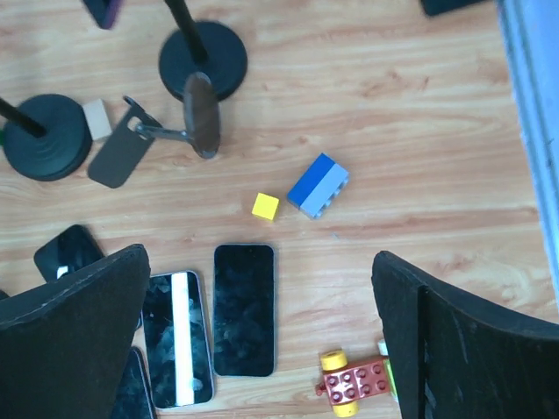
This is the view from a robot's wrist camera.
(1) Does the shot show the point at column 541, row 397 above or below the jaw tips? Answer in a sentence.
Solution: In the shot, the point at column 541, row 397 is below the jaw tips.
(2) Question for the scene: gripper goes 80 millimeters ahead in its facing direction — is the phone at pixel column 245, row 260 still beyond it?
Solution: yep
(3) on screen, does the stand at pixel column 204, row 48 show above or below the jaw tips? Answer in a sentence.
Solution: The stand at pixel column 204, row 48 appears above the jaw tips in the photo.
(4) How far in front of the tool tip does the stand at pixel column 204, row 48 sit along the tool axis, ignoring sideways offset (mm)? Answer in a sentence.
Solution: Measured along the approach axis, the fingertips are short of the stand at pixel column 204, row 48 by 348 millimeters.
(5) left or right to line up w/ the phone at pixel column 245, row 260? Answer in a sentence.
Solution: Relative to my fingers, the phone at pixel column 245, row 260 is on my left.
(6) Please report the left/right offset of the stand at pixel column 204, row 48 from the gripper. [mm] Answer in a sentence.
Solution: The off-center distance of the stand at pixel column 204, row 48 from the gripper centerline is 78 millimeters to the left.
